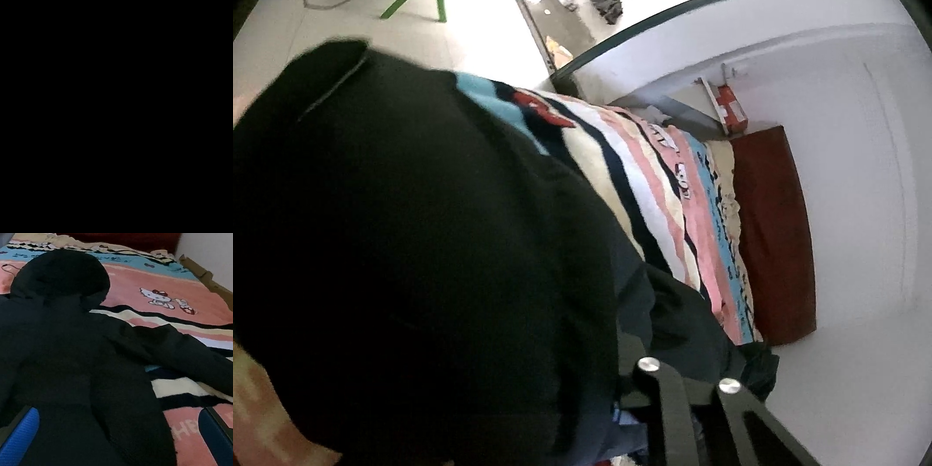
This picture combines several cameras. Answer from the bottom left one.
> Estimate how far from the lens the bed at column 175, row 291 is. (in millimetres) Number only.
945
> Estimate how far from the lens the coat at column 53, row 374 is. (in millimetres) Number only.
314
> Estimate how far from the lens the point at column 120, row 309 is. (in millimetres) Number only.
649
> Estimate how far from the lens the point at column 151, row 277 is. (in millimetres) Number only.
1044
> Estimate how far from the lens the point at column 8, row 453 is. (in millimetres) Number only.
67
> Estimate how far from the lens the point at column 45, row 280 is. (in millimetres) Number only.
568
